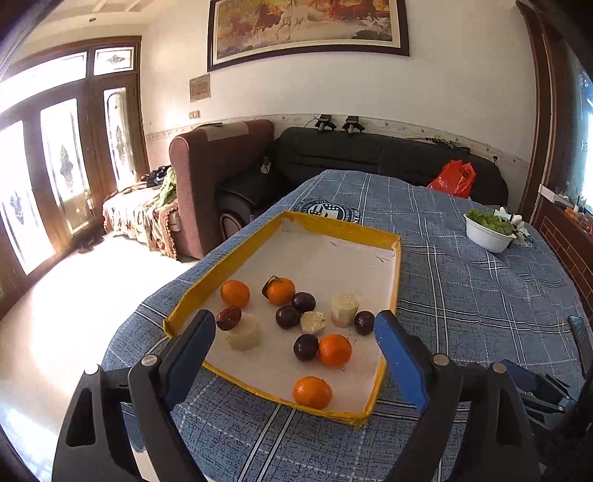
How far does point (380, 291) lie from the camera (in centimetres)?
31.3

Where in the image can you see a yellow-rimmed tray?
(394, 272)

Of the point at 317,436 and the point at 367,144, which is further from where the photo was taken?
the point at 367,144

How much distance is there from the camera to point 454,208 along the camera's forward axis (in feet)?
1.90

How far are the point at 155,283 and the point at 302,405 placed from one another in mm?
1594

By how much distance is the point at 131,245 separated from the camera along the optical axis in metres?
1.79

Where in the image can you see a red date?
(228, 318)

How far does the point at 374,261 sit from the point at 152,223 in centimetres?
171.8

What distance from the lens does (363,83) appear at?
1.38 meters

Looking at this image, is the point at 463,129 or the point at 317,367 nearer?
the point at 317,367

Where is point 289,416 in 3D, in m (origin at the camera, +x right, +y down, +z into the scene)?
(-0.005, 0.154, 0.169)

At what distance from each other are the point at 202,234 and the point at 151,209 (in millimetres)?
549

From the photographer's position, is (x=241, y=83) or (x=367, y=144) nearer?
(x=367, y=144)

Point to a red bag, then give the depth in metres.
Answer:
[453,178], 0.977 metres

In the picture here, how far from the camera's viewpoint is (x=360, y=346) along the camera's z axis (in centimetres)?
23.7

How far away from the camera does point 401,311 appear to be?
28.2 cm

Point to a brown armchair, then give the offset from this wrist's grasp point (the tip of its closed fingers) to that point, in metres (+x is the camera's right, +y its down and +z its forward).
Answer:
(211, 174), offset (-0.537, -0.512, 1.201)

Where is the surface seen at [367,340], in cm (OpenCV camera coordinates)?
(8.4, 10.6, 24.3)

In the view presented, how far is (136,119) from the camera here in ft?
7.16

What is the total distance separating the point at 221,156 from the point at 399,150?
1216 millimetres

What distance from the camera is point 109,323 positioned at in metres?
1.04
